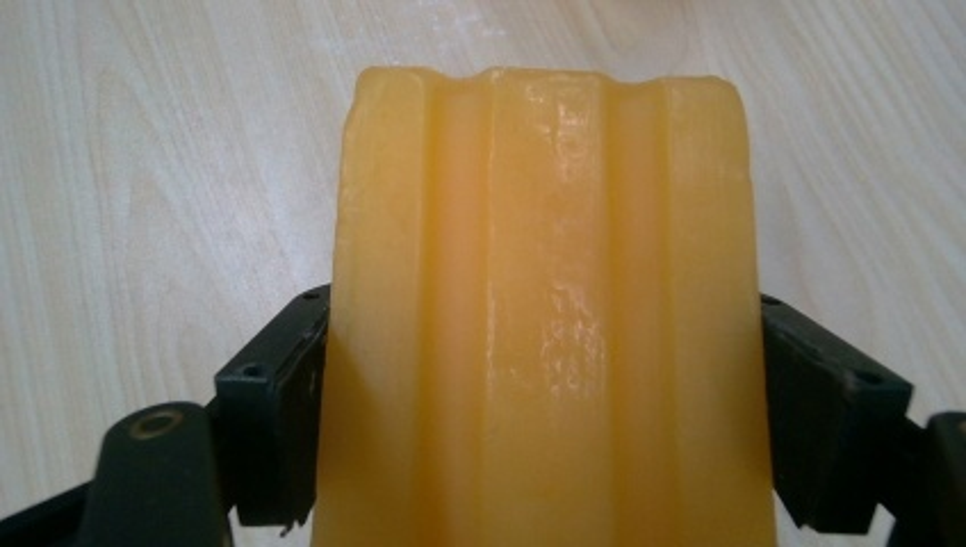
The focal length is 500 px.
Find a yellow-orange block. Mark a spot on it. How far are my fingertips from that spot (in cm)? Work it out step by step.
Where the fingertips would meet: at (521, 302), depth ~ 11.2 cm
Yellow-orange block: at (545, 418), depth ~ 7.3 cm
Forward = object depth - fingertip depth = 7.3 - 11.2 = -3.9 cm
Right of the fingertips ~ 0.0 cm
Down from the fingertips ~ 1.5 cm
Straight-line distance = sqrt(forward**2 + right**2 + down**2) = sqrt((-3.9)**2 + 0.0**2 + 1.5**2) = 4.2 cm
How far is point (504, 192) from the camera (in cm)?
7.8
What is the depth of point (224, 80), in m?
0.167
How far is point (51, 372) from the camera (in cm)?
14.9
